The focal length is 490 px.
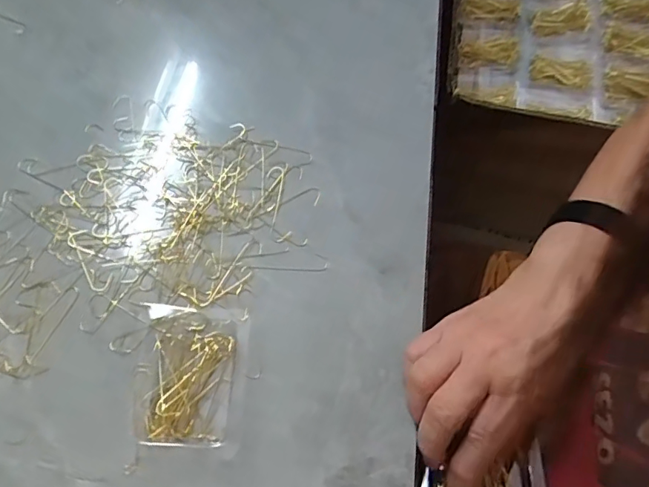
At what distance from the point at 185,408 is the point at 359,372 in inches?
4.48

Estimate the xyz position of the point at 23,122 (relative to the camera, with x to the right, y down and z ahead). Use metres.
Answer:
(-0.250, -0.100, 0.396)

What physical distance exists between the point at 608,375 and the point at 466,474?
0.312 ft

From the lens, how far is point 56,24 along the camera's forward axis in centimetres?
44.4

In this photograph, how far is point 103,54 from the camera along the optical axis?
1.422ft

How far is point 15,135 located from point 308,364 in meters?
0.30

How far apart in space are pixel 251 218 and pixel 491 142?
12.88 inches

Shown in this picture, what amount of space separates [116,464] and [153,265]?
5.16 inches

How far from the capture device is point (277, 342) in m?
0.33

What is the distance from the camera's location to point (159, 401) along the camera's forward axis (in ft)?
1.00

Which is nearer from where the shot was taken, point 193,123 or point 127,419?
point 127,419

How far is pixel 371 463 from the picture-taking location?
0.30 m

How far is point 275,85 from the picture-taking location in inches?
16.22

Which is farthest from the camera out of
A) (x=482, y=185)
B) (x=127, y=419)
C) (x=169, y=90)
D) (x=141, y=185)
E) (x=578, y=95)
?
(x=482, y=185)

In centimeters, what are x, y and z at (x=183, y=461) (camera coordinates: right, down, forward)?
(-8.7, 13.4, 29.8)

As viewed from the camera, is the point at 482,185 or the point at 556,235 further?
the point at 482,185

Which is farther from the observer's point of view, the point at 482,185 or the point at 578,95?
the point at 482,185

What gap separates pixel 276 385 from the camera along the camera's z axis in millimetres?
319

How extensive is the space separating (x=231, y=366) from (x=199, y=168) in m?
0.16

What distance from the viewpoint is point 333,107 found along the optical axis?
41.3 cm

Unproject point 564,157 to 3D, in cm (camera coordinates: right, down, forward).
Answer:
(27.3, -9.8, 56.8)

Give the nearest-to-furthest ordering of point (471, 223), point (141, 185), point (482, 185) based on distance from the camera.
point (141, 185) < point (482, 185) < point (471, 223)

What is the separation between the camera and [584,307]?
0.27 meters
